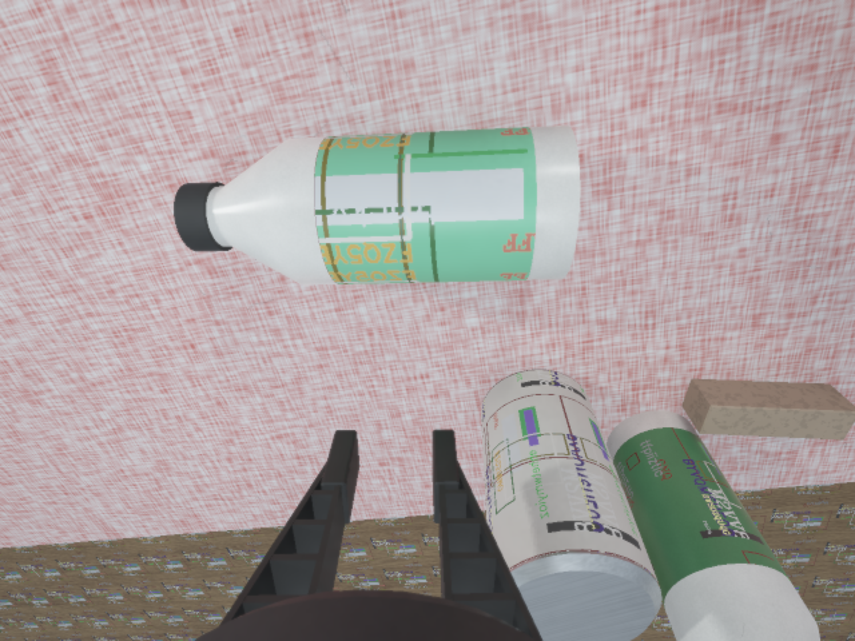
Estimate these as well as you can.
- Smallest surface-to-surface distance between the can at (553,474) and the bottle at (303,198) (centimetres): 7.2
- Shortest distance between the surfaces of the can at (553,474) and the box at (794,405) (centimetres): 5.4
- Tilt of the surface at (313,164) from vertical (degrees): 38
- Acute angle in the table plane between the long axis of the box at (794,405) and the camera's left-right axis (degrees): 0
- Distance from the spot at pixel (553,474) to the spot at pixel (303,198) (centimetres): 15.3
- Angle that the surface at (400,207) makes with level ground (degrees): 19
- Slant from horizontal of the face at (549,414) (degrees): 90
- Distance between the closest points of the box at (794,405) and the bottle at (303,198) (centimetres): 12.2
